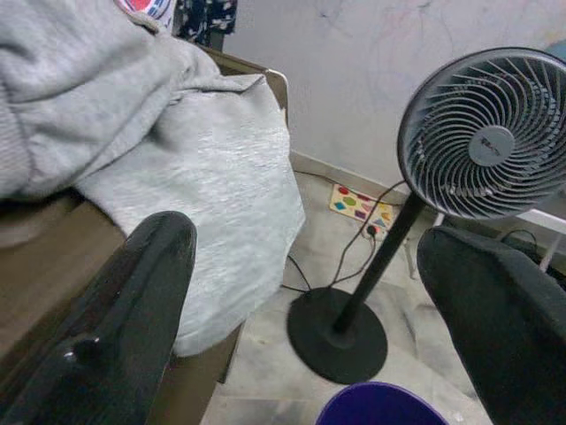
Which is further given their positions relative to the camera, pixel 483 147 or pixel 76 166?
pixel 483 147

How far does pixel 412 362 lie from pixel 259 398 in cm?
44.5

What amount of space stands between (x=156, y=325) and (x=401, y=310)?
1156mm

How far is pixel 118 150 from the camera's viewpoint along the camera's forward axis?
0.589ft

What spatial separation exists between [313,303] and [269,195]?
85.0 centimetres

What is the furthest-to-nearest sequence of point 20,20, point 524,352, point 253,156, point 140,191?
point 253,156, point 140,191, point 20,20, point 524,352

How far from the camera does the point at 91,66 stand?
146mm

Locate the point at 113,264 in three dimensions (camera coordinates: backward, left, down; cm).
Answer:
(-7.0, 3.4, 1.0)

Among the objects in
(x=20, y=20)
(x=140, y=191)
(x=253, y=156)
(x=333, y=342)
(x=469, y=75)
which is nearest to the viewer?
(x=20, y=20)

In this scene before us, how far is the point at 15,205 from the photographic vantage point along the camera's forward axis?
0.163 meters

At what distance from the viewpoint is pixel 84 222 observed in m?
0.158

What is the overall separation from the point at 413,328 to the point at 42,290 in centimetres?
111.3

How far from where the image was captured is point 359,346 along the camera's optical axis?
967mm

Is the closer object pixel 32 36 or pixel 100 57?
pixel 32 36

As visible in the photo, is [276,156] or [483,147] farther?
[483,147]

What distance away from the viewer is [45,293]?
5.22 inches

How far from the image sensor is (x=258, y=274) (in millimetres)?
221

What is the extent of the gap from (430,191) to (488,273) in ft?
1.765

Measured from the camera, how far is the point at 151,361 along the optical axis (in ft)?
0.240

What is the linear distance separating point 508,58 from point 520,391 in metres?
0.538

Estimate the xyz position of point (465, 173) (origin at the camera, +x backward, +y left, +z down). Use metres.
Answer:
(-0.549, -0.274, -0.063)

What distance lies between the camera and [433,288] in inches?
3.85

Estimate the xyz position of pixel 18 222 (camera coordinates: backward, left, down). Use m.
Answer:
(-0.158, 0.118, 0.004)
